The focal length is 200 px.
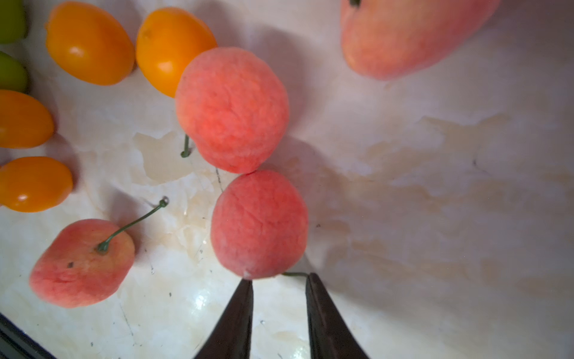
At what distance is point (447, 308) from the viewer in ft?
0.298

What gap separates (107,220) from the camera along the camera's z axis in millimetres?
139

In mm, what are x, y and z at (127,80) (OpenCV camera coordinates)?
(-87, -48, 115)

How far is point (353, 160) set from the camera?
0.299 feet

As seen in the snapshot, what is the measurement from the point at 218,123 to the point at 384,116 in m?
0.068

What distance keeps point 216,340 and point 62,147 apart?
0.537 ft

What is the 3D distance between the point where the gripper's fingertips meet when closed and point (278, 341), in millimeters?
49

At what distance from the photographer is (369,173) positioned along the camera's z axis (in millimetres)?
90

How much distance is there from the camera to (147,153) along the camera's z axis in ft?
0.395

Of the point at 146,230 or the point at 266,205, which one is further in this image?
the point at 146,230

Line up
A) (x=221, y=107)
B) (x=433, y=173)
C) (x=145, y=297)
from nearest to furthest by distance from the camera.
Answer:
(x=221, y=107)
(x=433, y=173)
(x=145, y=297)

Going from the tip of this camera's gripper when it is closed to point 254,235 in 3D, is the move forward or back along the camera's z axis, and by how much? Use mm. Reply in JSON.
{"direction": "back", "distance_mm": 22}

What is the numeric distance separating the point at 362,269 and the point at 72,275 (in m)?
0.143

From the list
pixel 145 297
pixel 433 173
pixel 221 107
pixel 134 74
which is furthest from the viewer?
pixel 145 297

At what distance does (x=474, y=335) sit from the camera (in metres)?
0.090

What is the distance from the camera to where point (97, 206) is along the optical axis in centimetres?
13.9

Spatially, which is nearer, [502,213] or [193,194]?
[502,213]

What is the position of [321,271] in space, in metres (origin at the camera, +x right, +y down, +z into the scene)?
(0.022, 0.049, 0.104)

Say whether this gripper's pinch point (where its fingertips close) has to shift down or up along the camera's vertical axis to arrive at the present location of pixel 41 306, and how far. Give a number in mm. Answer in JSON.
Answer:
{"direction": "down", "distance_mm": 63}

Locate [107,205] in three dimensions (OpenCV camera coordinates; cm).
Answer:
(-11.6, 2.2, 13.6)

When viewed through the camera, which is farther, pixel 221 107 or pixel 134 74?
pixel 134 74

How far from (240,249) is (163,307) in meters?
0.111

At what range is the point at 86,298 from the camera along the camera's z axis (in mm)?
105

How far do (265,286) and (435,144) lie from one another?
0.348 feet

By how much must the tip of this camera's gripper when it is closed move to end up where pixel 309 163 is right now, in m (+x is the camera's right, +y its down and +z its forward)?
(0.015, -0.054, 0.002)

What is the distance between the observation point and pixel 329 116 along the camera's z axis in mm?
91

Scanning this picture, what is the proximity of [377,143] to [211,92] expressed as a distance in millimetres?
69
